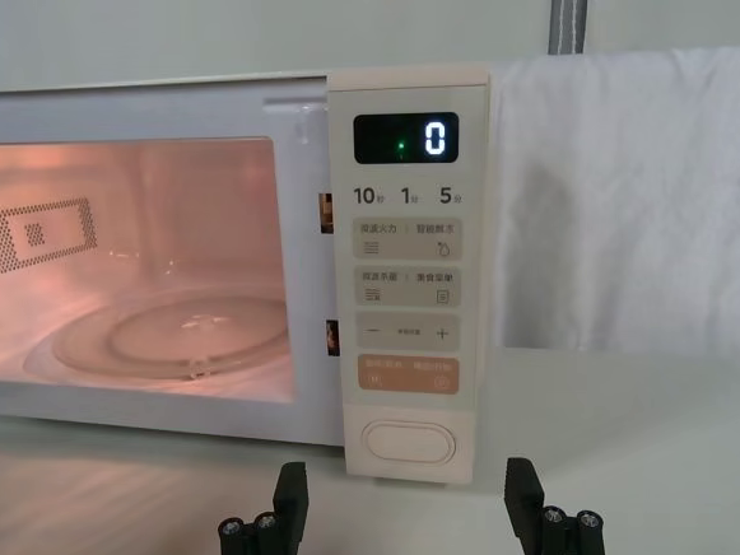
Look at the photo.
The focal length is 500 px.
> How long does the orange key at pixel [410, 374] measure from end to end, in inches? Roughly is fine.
around 2 inches
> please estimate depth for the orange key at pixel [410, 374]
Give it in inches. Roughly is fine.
around 11 inches
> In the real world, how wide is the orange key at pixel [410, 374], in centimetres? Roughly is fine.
around 2 centimetres
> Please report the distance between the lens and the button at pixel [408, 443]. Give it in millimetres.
around 307 millimetres
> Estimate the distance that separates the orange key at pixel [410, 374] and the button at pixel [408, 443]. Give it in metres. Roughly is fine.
around 0.05 metres
